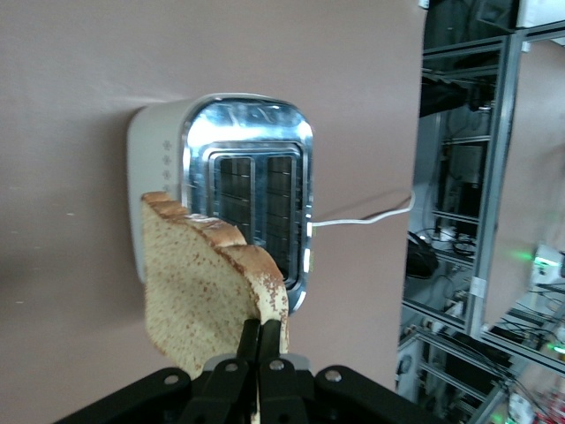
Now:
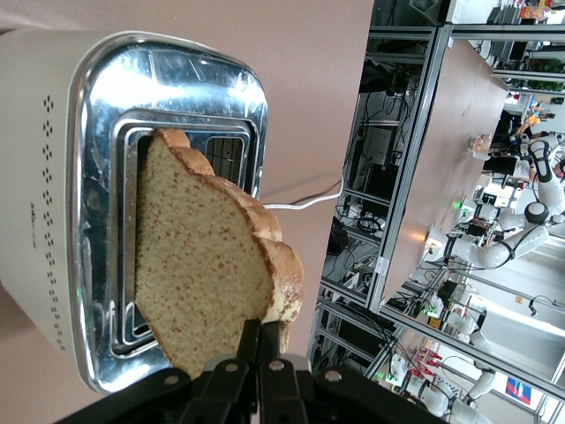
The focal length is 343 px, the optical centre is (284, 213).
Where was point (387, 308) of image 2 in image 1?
[495, 336]
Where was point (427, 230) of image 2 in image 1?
[534, 248]
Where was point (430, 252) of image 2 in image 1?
[541, 272]
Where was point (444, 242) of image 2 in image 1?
[558, 261]
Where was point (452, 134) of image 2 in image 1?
[549, 140]
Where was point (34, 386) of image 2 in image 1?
[159, 362]
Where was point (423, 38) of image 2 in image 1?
[498, 48]
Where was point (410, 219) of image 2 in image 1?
[508, 235]
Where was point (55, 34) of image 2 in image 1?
[169, 104]
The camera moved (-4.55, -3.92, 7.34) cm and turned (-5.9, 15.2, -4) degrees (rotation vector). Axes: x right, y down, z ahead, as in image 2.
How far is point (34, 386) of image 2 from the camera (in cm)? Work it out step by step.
Same point in image 1: (159, 362)
Lens distortion: small
Without the rotation = (159, 362) rotated by (5.9, -15.2, 4) degrees = (39, 327)
Disparity in y = 327 − 386 = -59 px
Pixels from centre = 327 − 213 = 114 px
Depth = (focal length × move down − pixels from centre × move ahead) ÷ disparity = (343 × (-3.92) − 114 × 7.34) ÷ (-59) = (-1344.56 − 836.76) ÷ (-59) = -2181.32 ÷ (-59) = 37.0 cm
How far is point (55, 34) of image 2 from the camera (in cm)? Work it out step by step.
Same point in image 1: (169, 104)
Lens distortion: small
Without the rotation = (169, 104) rotated by (5.9, -15.2, 4) degrees = (58, 32)
Disparity in x = 58 − 55 = 3 px, too small to triangulate
Depth ≈ 21.5 cm
